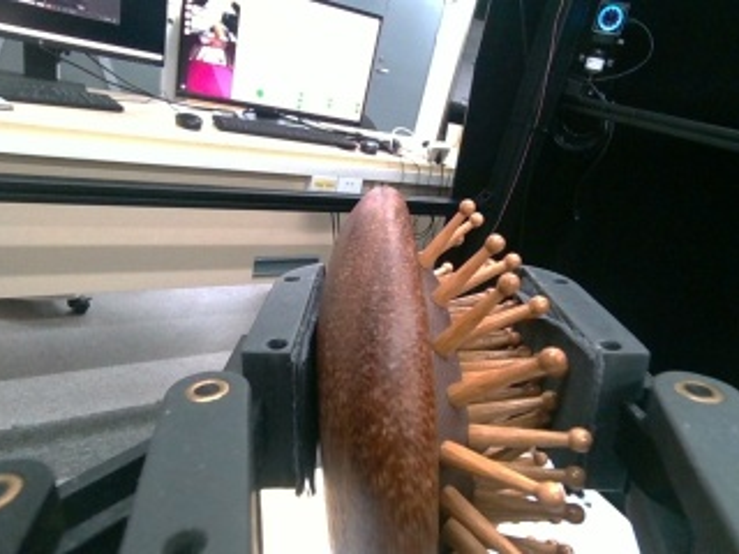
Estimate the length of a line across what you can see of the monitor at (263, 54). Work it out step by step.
Actual size ≈ 61.2 cm
Edge pixels: (181, 45), (372, 66)
Apparent size = √((372 - 181)² + (66 - 45)²) = 192 px
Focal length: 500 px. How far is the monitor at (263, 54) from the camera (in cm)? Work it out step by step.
Distance = focal length · actual size / apparent size = 500 · 61.2 / 192 = 159.4 cm
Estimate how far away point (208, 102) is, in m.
1.529
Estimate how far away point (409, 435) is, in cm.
6.7
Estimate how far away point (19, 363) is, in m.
1.459
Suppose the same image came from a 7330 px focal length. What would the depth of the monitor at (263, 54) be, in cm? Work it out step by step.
Distance = focal length · actual size / apparent size = 7330 · 61.2 / 192 = 2336.4 cm
